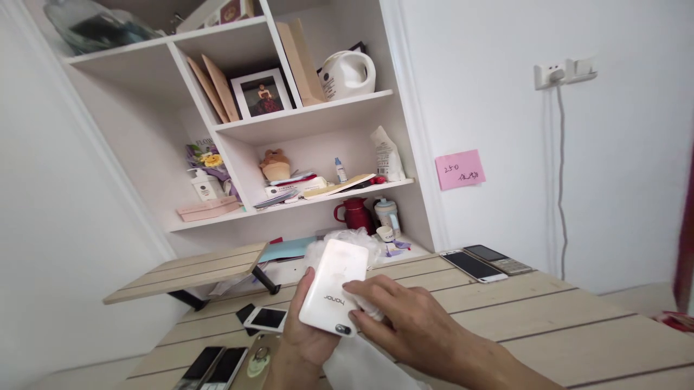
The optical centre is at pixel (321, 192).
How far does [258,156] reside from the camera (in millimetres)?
807

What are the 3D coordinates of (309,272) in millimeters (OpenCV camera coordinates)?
(-19, 162, 261)

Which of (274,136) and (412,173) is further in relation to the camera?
(274,136)

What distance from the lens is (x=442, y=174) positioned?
53.5cm

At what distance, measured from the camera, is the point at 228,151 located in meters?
0.550

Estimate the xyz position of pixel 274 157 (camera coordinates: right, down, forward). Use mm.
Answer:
(-223, -213, 792)

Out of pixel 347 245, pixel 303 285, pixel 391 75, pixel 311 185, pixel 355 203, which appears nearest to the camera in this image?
pixel 303 285

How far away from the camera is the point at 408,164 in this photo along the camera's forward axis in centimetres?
56.6

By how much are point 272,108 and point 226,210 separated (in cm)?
51.4

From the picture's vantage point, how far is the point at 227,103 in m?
0.531

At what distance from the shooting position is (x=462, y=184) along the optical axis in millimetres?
551

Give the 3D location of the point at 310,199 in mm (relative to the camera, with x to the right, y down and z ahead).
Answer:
(-39, 36, 568)

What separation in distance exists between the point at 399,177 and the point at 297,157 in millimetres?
506

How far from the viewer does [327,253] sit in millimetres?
293

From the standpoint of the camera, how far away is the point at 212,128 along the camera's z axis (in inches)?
19.69

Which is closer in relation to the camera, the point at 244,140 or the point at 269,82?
the point at 269,82

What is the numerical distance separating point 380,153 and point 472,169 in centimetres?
29.2

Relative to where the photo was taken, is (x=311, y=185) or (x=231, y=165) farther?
(x=311, y=185)

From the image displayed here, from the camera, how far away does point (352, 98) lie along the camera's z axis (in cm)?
50.3

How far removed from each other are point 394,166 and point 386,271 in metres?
0.440

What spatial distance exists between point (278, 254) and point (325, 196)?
1.718 feet

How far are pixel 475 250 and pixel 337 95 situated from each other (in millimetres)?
779

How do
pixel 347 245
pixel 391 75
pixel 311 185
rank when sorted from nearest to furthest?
1. pixel 347 245
2. pixel 391 75
3. pixel 311 185
